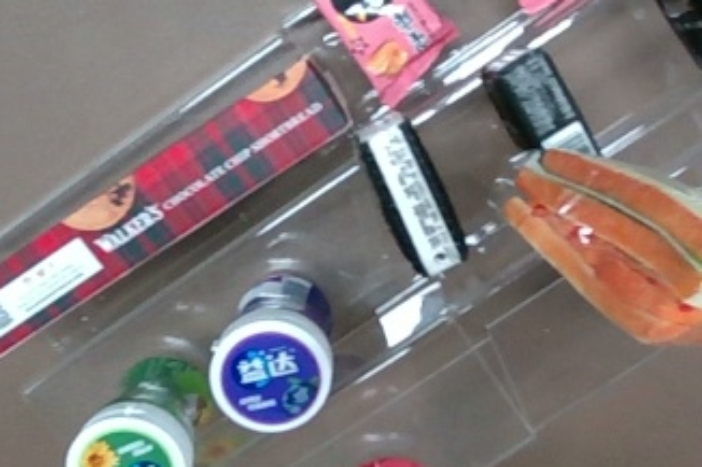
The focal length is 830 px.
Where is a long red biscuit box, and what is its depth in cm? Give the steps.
Pixel: (287, 117)
Edge pixels: (117, 181), (162, 250)
Size in pixels = √((162 - 117)² + (250 - 181)²) = 82 px
Real size ≈ 4.1 cm
Depth = focal length × real size / size in pixels = 830 × 4.1 / 82 = 41.5 cm
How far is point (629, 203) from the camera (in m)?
0.315
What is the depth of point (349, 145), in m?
0.505
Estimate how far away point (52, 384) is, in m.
0.530
